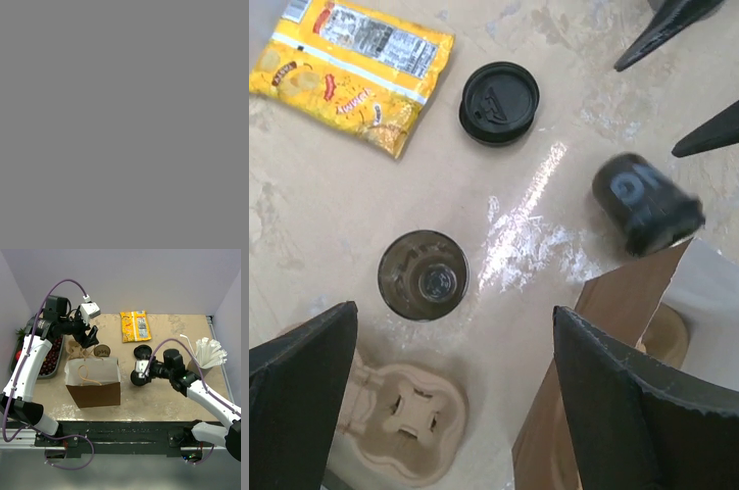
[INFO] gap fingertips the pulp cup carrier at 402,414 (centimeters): 32
